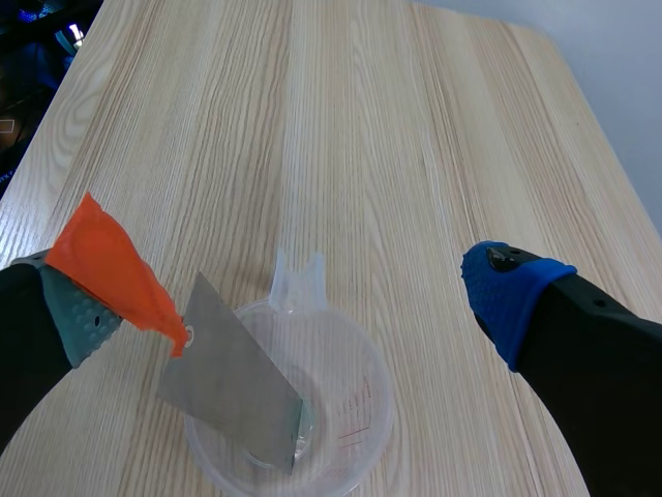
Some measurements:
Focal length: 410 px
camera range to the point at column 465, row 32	0.558 m
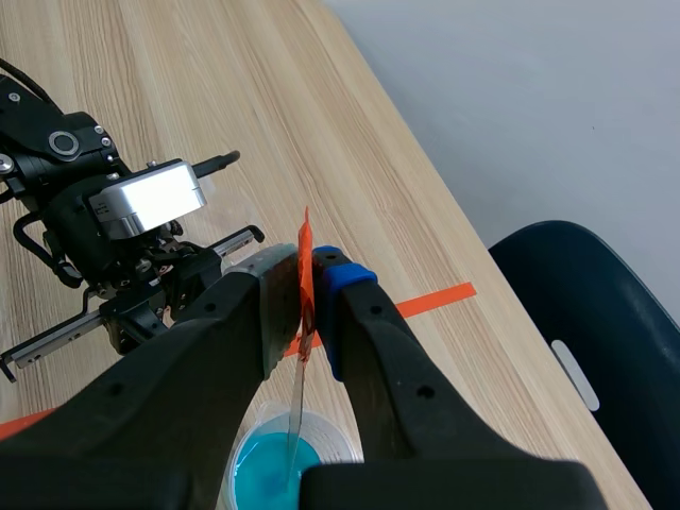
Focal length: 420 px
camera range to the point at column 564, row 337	0.620 m
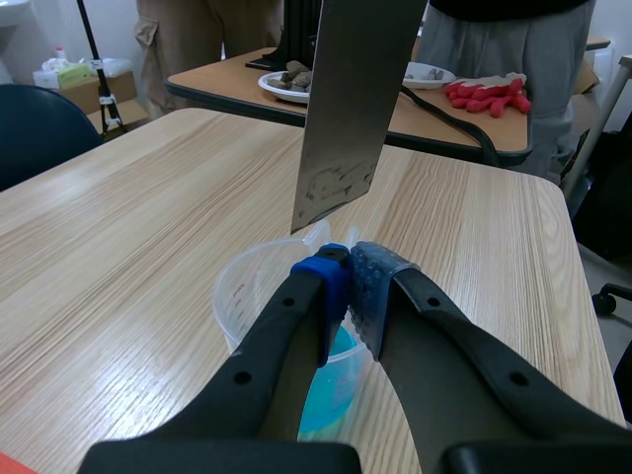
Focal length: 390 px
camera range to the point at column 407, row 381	0.098 m
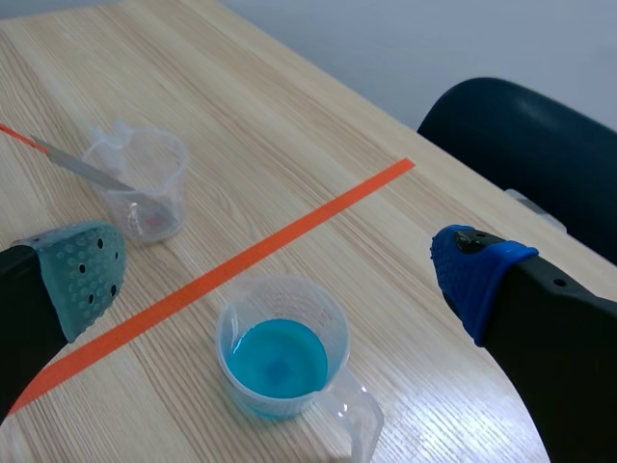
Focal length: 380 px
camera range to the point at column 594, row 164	0.512 m
